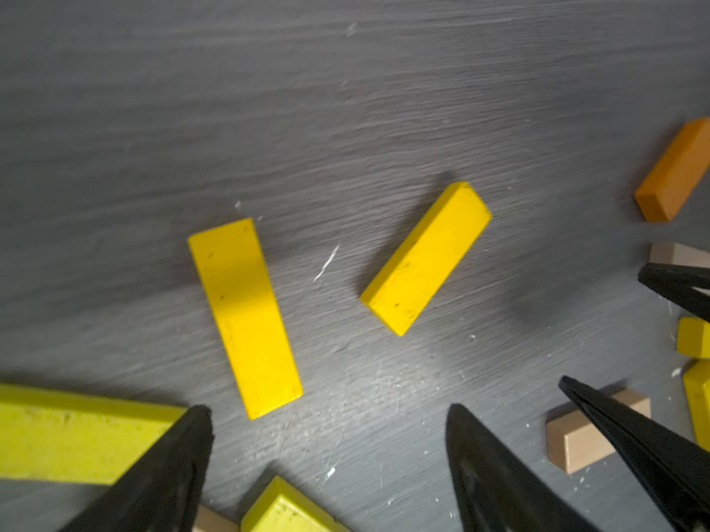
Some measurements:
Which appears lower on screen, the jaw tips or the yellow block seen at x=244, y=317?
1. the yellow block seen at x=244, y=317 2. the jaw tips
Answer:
2. the jaw tips
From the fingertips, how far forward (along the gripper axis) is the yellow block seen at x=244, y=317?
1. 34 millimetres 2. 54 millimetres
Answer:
2. 54 millimetres
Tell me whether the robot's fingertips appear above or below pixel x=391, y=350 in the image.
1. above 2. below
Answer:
2. below
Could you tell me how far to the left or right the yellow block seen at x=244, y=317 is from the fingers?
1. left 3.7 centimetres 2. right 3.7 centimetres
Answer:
1. left 3.7 centimetres
